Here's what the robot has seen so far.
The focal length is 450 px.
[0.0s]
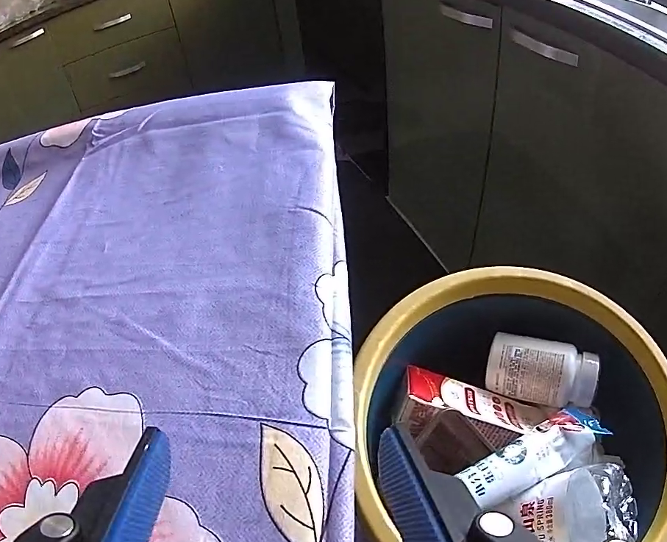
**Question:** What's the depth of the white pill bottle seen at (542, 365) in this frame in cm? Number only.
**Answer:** 29.0

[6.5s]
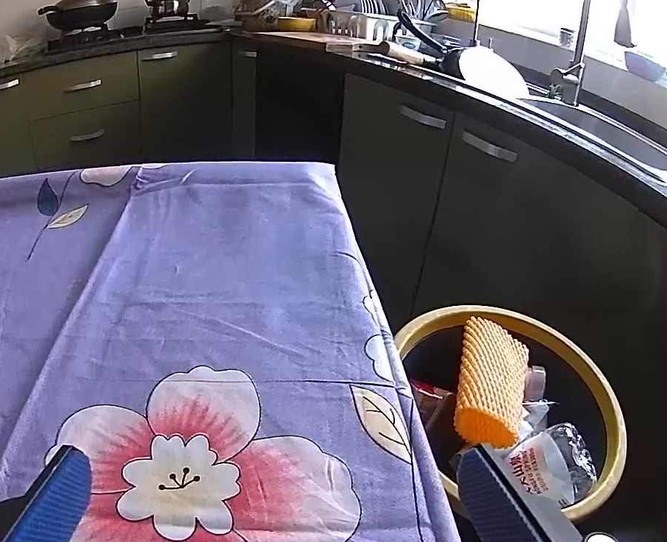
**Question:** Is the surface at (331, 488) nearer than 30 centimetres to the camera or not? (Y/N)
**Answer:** Y

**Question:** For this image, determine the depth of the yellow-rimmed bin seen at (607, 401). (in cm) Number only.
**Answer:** 35.3

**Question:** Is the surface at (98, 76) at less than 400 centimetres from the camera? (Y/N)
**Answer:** Y

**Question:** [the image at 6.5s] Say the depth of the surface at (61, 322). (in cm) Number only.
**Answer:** 29.4

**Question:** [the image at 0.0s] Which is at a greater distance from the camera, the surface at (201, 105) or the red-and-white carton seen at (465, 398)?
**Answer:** surface at (201, 105)

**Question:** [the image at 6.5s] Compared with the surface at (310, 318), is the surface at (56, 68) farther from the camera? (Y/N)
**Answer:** Y

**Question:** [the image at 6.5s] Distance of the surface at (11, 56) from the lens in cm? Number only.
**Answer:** 146.3

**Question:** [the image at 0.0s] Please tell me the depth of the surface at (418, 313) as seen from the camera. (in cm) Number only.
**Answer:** 29.3

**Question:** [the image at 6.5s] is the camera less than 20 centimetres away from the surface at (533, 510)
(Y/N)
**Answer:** Y

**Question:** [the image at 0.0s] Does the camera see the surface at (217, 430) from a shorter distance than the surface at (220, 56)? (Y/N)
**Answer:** Y

